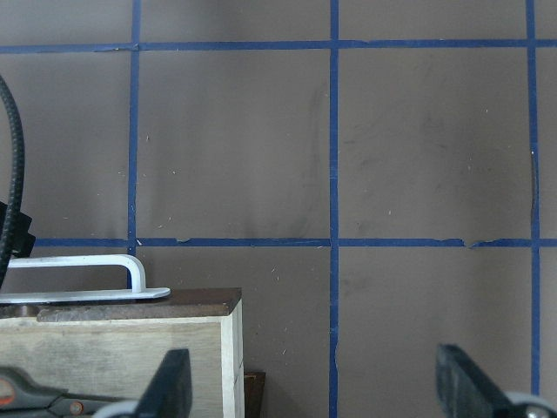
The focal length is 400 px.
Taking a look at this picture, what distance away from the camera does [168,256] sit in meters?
0.48

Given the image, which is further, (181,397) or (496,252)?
(496,252)

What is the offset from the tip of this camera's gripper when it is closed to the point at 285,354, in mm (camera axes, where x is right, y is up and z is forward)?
(-6, -113, 319)

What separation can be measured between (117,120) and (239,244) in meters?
0.21

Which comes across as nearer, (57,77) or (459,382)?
(459,382)

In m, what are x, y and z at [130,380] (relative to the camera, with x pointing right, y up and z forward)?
(-0.126, -0.143, 0.341)

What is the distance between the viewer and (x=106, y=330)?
0.34 m

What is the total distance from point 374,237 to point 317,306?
107 mm

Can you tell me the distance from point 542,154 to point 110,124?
1.701ft

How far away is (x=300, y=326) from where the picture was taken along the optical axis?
1.573 ft

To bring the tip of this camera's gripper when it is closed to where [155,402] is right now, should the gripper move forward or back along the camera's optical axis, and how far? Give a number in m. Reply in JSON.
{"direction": "back", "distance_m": 0.049}

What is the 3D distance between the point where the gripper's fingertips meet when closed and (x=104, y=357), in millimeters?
250

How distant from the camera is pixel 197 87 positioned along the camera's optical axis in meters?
0.49

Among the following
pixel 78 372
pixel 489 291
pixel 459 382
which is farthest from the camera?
pixel 489 291

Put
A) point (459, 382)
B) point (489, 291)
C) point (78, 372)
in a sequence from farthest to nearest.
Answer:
1. point (489, 291)
2. point (78, 372)
3. point (459, 382)

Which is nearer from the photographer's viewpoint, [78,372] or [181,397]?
[181,397]

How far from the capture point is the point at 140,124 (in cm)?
48.7

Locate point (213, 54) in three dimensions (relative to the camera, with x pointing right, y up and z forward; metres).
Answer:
(-0.080, 0.188, 0.487)

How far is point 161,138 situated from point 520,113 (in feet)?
1.41

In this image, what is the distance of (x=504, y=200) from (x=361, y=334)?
9.14 inches

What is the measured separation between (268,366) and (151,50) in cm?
40.5

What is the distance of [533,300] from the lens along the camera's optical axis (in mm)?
476

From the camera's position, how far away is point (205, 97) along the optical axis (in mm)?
487

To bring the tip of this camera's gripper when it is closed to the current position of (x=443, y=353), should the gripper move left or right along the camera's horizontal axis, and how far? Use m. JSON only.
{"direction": "right", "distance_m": 0.045}

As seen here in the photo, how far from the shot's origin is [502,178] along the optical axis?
479mm

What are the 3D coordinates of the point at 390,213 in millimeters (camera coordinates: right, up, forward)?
(132, -4, 481)

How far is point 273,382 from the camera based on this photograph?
479 millimetres
